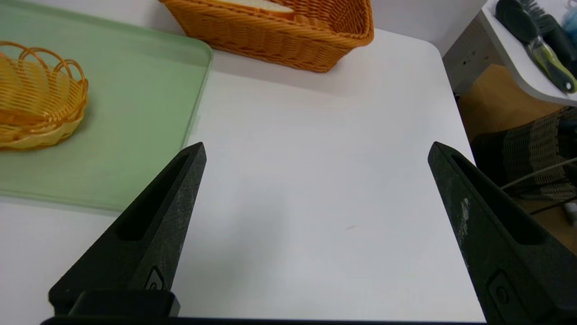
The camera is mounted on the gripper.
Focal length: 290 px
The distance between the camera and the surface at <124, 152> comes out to 31.6 centimeters.
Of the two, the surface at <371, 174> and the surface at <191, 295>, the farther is the surface at <371, 174>.
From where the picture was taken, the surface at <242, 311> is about 26.2 centimeters away.
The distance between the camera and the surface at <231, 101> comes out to 38.5 centimeters.
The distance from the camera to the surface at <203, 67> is 40.4 centimeters.
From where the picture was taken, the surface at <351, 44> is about 36.8 centimeters away.
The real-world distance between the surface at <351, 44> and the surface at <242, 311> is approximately 32.5 centimeters.
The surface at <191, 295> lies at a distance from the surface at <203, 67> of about 29.1 centimeters.
